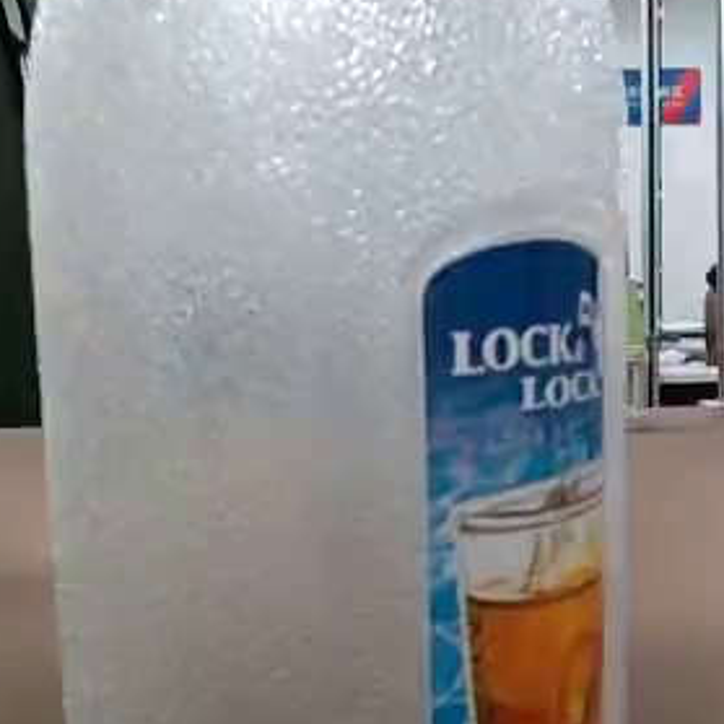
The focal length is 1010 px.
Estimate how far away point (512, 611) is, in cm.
13.1
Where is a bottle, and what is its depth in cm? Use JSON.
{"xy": [333, 419], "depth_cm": 12.0}
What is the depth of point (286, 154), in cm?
11.7
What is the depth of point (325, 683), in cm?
12.5
